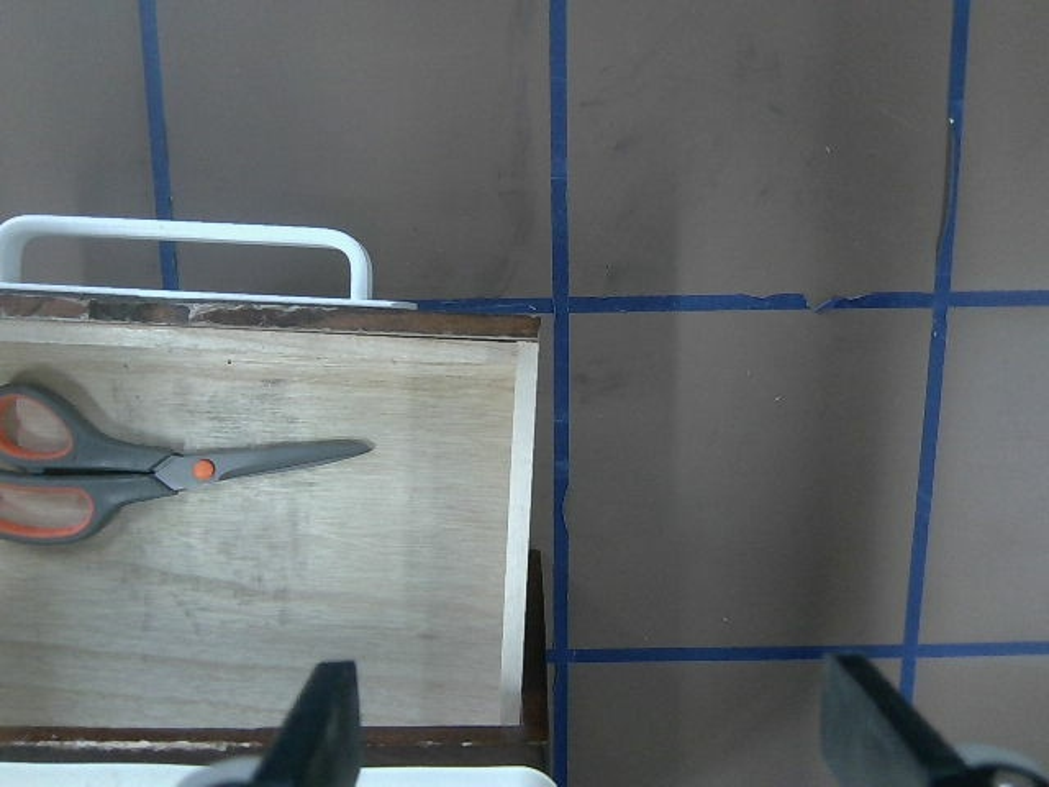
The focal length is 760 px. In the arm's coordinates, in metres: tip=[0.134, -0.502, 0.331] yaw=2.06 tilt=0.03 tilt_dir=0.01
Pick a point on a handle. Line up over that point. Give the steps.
Handle: pixel (45, 509)
Where the gripper would land: (556, 420)
Gap right in the picture ≈ -0.238 m
Gap up in the picture ≈ -0.016 m
Picture right, in the arm's axes = (cos(yaw), sin(yaw)) = (cos(2.06), sin(2.06)) = (-0.470, 0.883)
Picture up, in the arm's axes = (-sin(yaw), cos(yaw)) = (-0.883, -0.470)
Move = gap right × picture right + gap up × picture up = -0.238 × (-0.470, 0.883) + (-0.016) × (-0.883, -0.470) = (0.126, -0.203) m
Goal = tip + move = (0.134, -0.502) + (0.126, -0.203) = (0.260, -0.705) m
Distance to move = √(0.126² + (-0.203)²) = 0.239 m
Lined up to begin with (within 0.02 m)? 0.239 ≥ 0.02, so no
